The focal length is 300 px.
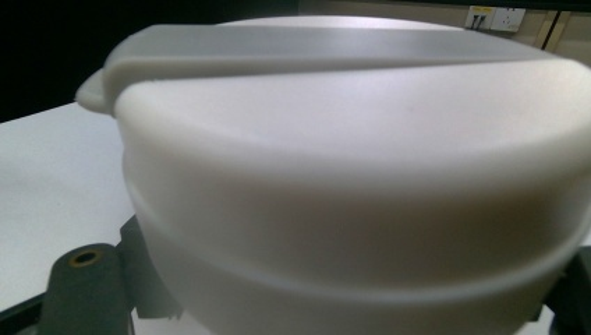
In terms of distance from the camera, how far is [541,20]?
3.300 ft

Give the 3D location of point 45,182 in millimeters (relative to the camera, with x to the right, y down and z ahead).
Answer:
(-209, 13, 251)

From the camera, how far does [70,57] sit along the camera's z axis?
2.348ft

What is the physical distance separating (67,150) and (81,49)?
0.587 meters

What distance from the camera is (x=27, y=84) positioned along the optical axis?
0.676 metres

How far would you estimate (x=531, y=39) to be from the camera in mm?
1046

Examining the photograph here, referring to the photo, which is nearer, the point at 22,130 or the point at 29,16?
the point at 22,130

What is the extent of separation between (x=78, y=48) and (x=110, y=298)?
2.887 ft

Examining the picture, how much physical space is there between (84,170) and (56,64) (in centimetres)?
62.1

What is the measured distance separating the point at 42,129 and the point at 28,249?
202 millimetres

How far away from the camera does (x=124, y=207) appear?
0.223 meters

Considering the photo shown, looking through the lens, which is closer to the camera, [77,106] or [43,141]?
[43,141]

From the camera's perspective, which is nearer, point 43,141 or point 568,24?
point 43,141

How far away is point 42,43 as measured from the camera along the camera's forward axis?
671 mm

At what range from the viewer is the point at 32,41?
0.658 meters

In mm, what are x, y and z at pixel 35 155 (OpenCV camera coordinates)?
(-247, -11, 286)

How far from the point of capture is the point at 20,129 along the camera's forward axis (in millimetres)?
335
